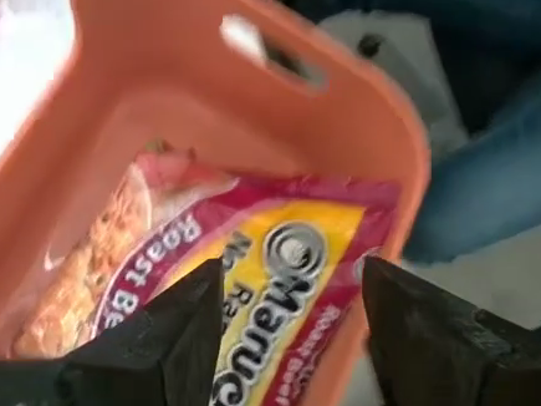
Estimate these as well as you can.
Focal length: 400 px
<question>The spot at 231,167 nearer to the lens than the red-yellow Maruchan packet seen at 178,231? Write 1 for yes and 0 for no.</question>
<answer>0</answer>
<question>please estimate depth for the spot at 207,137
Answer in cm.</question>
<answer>21.7 cm</answer>
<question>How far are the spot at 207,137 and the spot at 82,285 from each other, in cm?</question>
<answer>10.1 cm</answer>
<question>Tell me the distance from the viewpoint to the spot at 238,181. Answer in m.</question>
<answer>0.167 m</answer>
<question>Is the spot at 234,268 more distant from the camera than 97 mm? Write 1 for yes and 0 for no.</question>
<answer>1</answer>
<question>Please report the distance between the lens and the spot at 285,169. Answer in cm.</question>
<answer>22.5 cm</answer>
